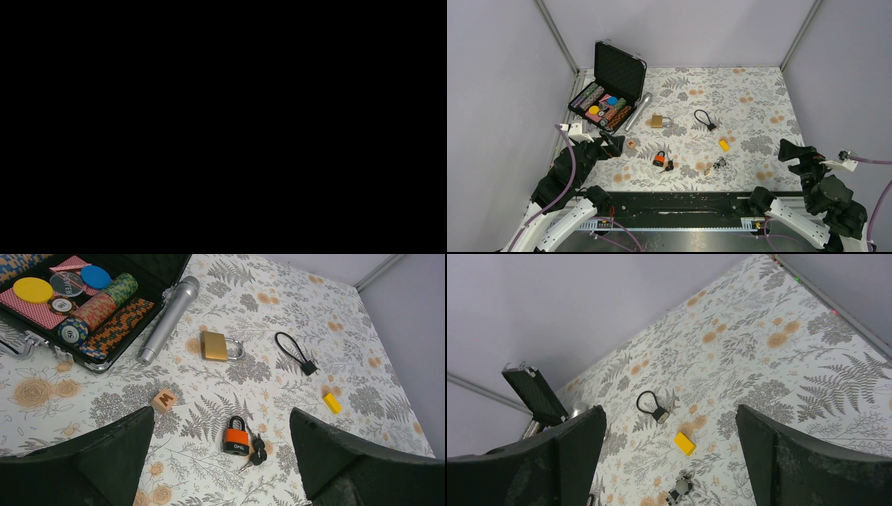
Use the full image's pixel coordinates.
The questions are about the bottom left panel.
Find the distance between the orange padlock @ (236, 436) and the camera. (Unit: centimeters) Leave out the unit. 40.8
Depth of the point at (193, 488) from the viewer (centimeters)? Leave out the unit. 36.5
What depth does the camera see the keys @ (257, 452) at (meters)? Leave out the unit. 0.425
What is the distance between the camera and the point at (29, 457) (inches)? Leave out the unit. 2.5
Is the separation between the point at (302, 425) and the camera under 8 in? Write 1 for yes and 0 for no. 1
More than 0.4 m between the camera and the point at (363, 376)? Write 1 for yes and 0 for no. 1
